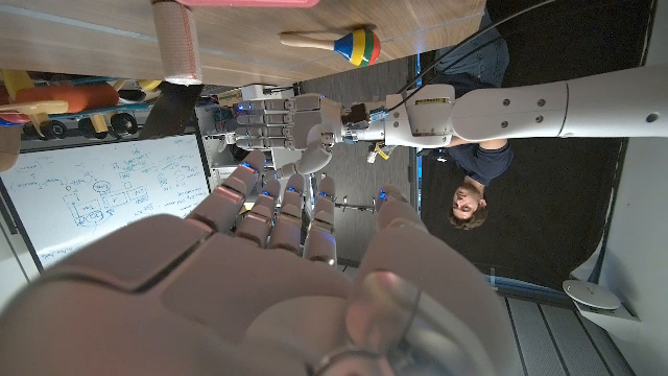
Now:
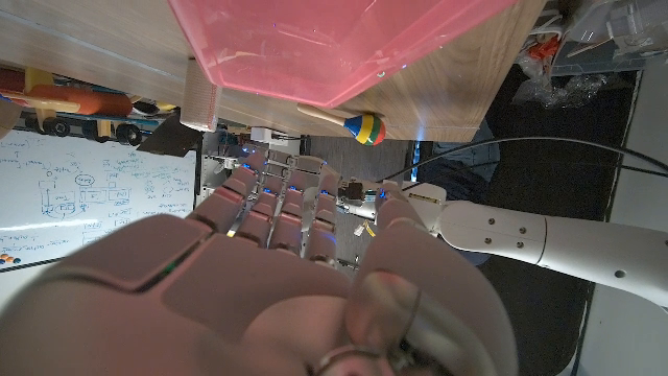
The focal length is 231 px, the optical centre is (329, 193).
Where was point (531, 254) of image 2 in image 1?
[552, 126]
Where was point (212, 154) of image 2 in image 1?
[211, 133]
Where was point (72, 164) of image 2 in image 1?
[85, 174]
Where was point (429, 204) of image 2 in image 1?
[437, 105]
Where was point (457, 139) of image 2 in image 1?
[461, 36]
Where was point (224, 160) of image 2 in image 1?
[225, 136]
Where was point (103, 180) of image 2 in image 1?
[118, 182]
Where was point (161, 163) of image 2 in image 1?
[165, 153]
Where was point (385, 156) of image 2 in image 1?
[383, 87]
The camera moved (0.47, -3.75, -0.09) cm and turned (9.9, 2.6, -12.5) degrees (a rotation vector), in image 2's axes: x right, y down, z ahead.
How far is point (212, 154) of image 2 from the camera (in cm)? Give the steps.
Same point in image 1: (211, 133)
Lens distortion: small
With the camera's turn undone = (211, 133) rotated by (-9.9, -2.6, 12.5) degrees = (214, 148)
Shift in y = 148 − 154 = -6 px, too small to triangulate
Depth by eye ≈ 203.6 cm
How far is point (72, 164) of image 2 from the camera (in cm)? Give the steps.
Same point in image 1: (85, 174)
Lens distortion: small
With the camera's turn undone = (85, 174) rotated by (-9.9, -2.6, 12.5) degrees = (73, 159)
Shift in y = 159 − 164 = -5 px, too small to triangulate
Depth by eye ≈ 137.1 cm
